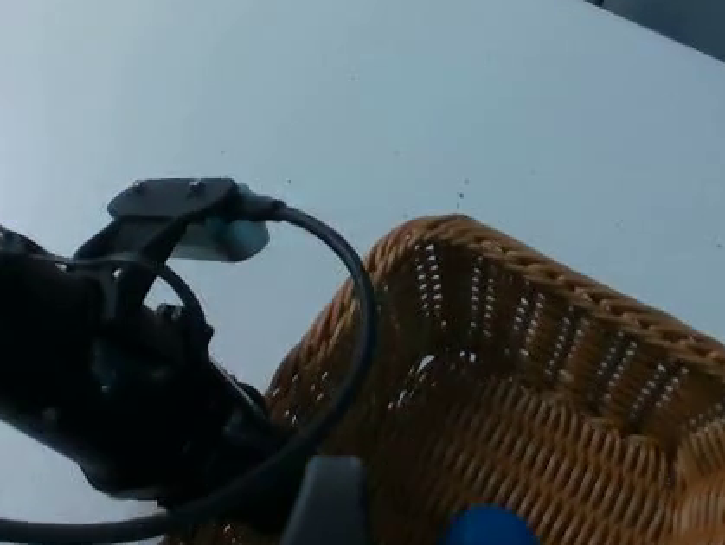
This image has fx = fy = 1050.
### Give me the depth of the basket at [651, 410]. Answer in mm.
I'd say 507 millimetres.

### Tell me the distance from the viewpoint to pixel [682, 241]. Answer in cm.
Approximately 58.9 centimetres.

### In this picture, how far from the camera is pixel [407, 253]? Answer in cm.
It's 50.2 centimetres away.

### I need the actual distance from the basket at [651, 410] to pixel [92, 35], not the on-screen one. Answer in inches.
Around 16.1 inches.

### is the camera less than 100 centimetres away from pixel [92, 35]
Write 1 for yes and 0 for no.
1

